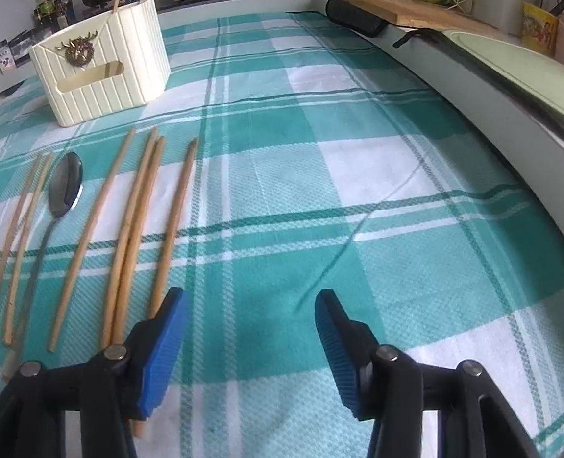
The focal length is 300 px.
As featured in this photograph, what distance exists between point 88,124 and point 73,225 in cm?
18.8

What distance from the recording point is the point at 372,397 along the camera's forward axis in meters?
0.070

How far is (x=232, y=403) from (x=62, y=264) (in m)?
0.150

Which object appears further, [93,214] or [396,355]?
[93,214]

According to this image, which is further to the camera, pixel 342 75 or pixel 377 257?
pixel 342 75

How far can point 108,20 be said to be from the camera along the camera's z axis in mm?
226

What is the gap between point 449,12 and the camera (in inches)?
15.54

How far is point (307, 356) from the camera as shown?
13.4 centimetres

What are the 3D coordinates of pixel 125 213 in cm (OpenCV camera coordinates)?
(-11.3, -1.1, 19.8)

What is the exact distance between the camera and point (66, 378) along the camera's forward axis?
0.061 m

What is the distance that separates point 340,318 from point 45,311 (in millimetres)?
178

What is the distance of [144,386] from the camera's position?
64 millimetres

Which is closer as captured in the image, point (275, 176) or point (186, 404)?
point (186, 404)

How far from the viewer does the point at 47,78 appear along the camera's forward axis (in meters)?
0.250

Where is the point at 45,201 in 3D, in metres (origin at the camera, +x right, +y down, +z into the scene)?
(-0.217, -0.023, 0.215)

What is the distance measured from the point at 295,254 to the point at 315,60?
1.058ft

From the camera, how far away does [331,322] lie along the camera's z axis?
0.329ft

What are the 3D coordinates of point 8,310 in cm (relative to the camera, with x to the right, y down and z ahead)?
(-18.5, 6.0, 13.7)

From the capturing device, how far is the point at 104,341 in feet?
0.440

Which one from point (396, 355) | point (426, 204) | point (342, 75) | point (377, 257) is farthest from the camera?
point (342, 75)

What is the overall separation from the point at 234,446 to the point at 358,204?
159mm

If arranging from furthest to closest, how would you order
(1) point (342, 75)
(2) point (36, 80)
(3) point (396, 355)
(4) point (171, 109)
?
(2) point (36, 80)
(1) point (342, 75)
(4) point (171, 109)
(3) point (396, 355)

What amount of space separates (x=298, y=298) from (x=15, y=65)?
1.103 m
